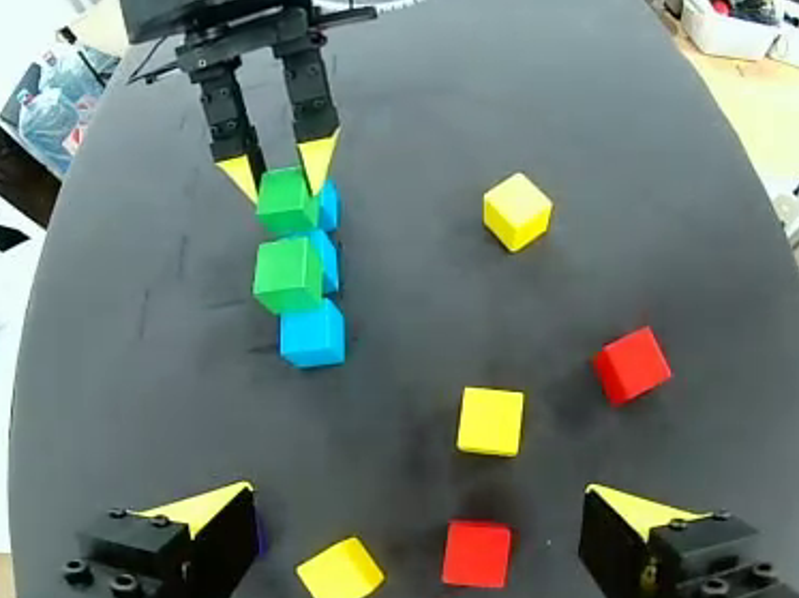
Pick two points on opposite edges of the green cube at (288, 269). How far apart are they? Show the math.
Actual size ≈ 3.9 cm
Opposite edges: (288, 238), (288, 311)
Apparent size = 311 − 238 = 73 px
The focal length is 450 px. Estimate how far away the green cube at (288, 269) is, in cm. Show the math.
Depth = focal length × actual size / apparent size = 450 × 3.9 / 73 = 24.0 cm
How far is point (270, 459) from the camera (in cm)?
25.3
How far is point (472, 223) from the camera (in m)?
0.288
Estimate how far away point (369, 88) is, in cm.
34.8
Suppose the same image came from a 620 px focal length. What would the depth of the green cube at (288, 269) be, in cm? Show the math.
Depth = focal length × actual size / apparent size = 620 × 3.9 / 73 = 33.1 cm
